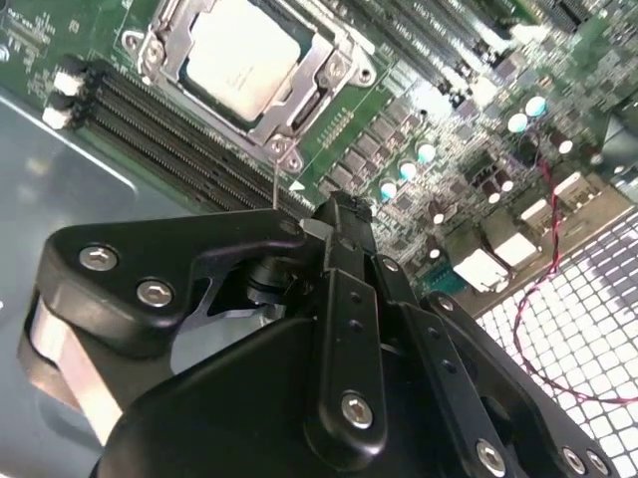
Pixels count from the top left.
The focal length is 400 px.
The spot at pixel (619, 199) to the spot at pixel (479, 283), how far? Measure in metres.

~0.069 meters.

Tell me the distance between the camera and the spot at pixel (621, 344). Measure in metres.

~0.136 meters.

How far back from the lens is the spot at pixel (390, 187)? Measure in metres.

~0.199 meters.

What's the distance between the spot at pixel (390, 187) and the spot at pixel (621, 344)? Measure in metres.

~0.112 meters.

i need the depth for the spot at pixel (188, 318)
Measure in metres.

~0.091 meters.

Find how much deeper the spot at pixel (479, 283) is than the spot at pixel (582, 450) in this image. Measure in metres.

~0.118 meters.

